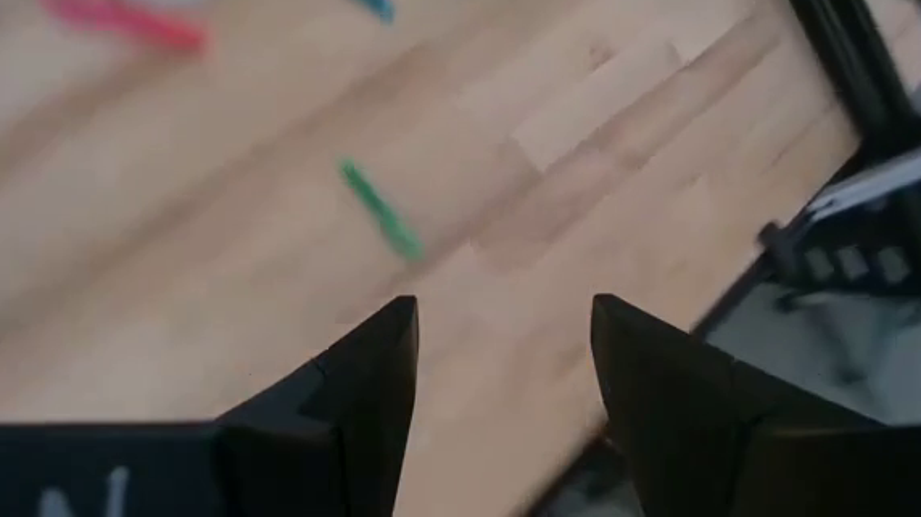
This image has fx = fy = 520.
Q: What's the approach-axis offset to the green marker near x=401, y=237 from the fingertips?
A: about 0.262 meters
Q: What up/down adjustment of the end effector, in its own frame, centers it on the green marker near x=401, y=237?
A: 0.079 meters down
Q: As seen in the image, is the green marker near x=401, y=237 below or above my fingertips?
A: above
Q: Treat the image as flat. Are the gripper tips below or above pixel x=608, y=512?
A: above
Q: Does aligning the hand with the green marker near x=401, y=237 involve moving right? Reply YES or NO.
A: NO
